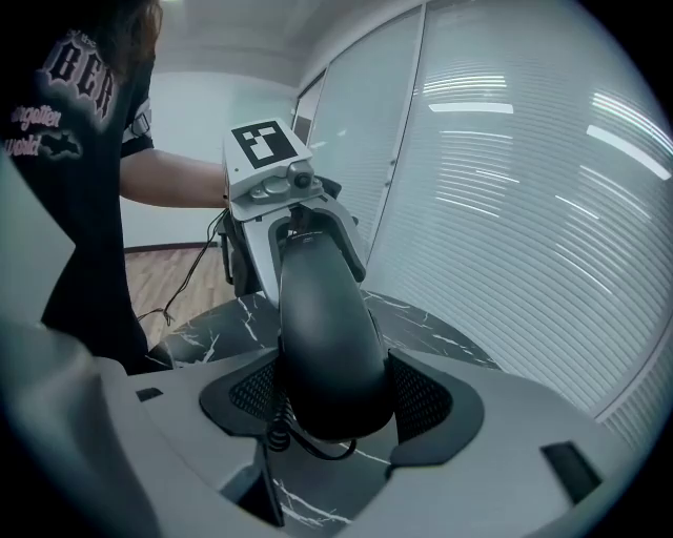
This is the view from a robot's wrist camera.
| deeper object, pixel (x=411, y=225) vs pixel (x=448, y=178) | pixel (x=411, y=225) |
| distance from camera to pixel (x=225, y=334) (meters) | 0.244 |
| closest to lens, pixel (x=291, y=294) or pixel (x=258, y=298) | pixel (x=291, y=294) |
